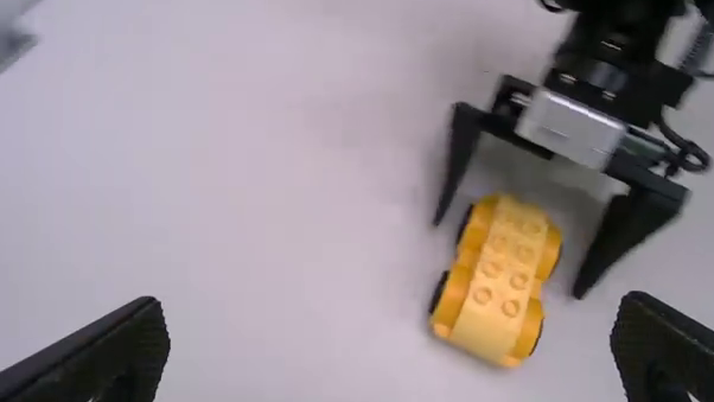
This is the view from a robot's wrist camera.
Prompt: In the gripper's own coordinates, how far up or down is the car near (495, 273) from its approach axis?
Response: It's 3.9 inches down in the gripper's frame.

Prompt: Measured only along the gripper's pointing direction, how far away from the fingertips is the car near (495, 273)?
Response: Something like 5.1 inches.

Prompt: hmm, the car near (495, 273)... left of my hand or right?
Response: Right, I think.

